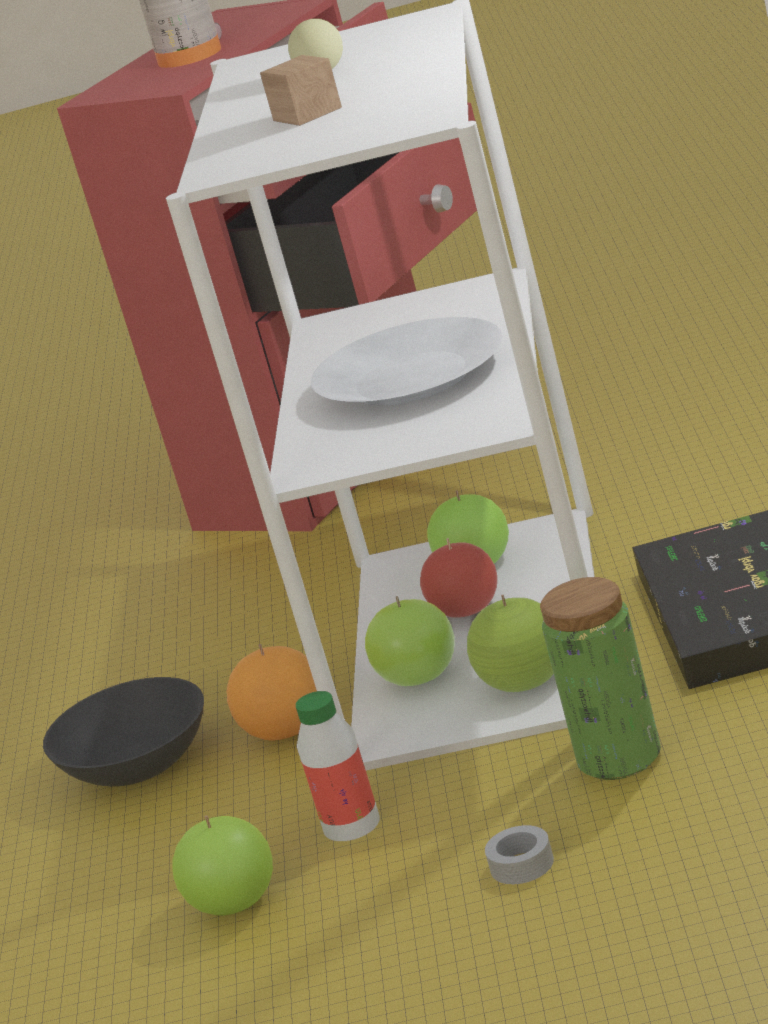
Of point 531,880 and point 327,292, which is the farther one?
point 327,292

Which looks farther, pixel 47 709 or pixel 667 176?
pixel 667 176

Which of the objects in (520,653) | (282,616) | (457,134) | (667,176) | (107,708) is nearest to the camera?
(457,134)

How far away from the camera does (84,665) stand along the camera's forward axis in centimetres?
231.6

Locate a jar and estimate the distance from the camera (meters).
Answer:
[599,678], 1.845 meters

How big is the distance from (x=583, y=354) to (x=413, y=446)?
82.9 cm

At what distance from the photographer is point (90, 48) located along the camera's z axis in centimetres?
448.7

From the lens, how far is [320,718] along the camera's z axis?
1.874m

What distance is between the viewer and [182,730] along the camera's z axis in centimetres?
205.1

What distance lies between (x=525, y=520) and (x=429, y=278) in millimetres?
799

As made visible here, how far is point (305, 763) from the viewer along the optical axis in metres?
1.891

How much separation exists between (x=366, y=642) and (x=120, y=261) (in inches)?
21.58

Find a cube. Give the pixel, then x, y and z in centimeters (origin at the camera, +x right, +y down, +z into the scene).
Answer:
(301,90), at (-6.4, -32.9, 187.6)

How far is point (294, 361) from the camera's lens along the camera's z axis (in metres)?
2.156

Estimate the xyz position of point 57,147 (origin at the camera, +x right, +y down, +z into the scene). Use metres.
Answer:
(-0.568, -0.634, 4.185)

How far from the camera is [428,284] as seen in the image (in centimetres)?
305.1

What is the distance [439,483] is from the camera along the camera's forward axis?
248.9cm

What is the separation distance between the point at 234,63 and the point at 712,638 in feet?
2.165

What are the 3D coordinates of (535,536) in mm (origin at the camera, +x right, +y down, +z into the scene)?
(145, 23, 2300)
